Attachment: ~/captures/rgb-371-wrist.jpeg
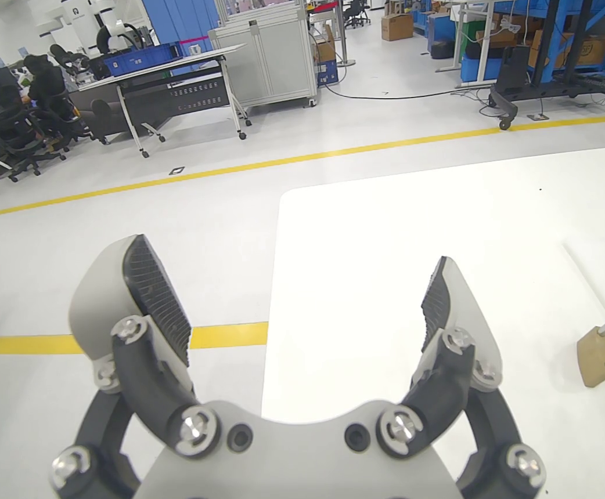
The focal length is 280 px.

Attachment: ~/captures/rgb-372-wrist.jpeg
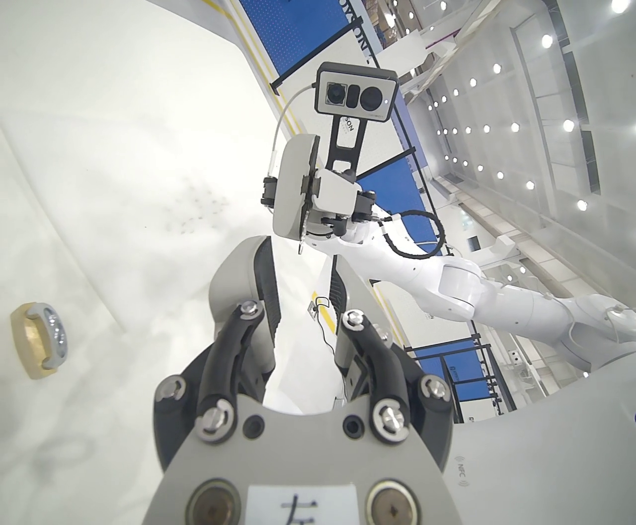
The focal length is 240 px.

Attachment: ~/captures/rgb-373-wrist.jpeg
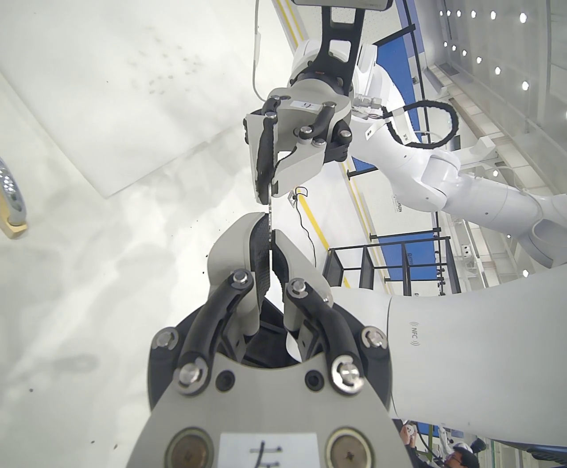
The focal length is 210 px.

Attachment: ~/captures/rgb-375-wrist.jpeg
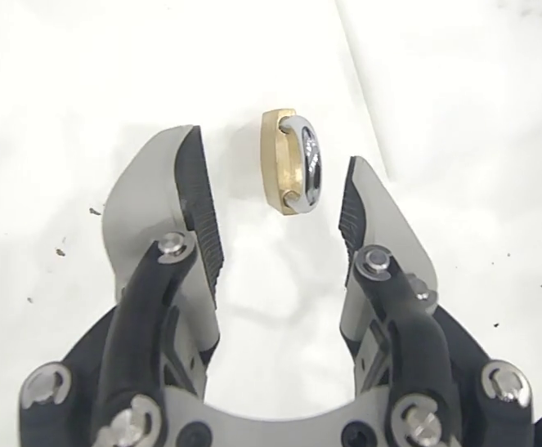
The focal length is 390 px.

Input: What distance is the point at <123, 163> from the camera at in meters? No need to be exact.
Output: 0.2 metres
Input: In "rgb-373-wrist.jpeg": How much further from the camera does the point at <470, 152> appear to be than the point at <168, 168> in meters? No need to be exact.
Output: 4.2 metres
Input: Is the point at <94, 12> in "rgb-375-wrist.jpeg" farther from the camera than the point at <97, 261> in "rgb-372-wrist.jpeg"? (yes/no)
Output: no
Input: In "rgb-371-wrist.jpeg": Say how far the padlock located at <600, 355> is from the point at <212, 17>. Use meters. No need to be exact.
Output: 4.4 metres
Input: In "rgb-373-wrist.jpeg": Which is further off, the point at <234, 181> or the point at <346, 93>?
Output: the point at <234, 181>
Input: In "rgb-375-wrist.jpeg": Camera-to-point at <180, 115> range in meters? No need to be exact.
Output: 0.2 metres
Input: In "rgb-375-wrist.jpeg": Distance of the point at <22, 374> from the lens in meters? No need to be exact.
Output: 0.2 metres
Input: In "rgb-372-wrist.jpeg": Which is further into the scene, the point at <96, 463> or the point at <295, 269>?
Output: the point at <295, 269>
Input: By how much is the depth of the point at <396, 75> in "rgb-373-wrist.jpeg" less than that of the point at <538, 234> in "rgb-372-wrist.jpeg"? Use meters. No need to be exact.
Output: 2.7 metres
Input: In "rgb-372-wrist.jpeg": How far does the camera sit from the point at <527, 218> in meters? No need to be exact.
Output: 5.2 metres
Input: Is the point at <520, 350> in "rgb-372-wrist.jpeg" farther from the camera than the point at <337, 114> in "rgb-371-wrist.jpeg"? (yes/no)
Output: yes
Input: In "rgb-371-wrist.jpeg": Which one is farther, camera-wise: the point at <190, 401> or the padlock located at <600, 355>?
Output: the padlock located at <600, 355>
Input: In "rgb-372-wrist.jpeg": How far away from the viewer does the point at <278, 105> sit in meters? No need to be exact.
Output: 2.5 metres
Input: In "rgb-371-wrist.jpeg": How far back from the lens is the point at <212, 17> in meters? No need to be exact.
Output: 3.2 metres
